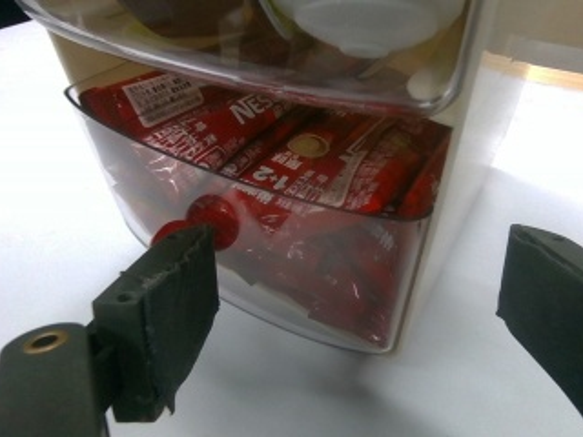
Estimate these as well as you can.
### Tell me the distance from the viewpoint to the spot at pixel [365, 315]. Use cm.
11.5 cm

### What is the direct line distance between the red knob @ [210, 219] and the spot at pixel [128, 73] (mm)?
69 mm

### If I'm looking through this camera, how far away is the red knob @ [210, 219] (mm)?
100 mm

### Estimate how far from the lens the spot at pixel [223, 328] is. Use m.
0.158 m

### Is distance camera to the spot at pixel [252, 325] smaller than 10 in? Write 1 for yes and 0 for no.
1

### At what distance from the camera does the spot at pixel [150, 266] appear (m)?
0.077 m

